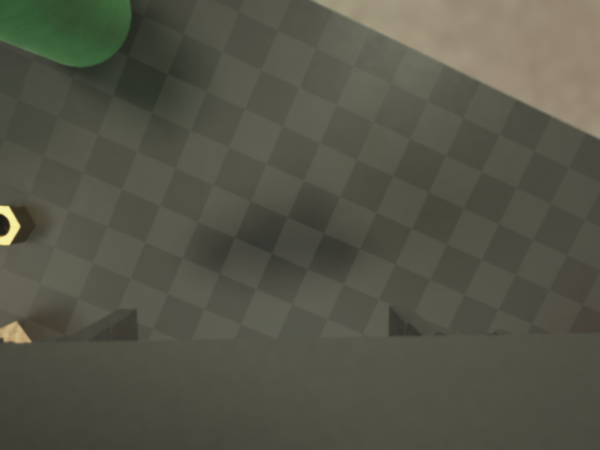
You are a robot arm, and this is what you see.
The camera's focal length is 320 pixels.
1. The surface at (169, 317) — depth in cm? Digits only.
17.7
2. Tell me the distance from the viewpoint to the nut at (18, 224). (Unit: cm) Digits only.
16.1
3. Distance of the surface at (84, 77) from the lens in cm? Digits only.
16.5
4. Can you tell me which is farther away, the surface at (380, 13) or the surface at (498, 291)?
surface at (380, 13)
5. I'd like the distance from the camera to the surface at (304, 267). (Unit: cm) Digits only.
17.6
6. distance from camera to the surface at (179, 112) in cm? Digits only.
16.8
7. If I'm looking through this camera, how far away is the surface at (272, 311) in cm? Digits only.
17.8
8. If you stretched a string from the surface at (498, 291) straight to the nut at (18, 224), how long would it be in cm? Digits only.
25.7
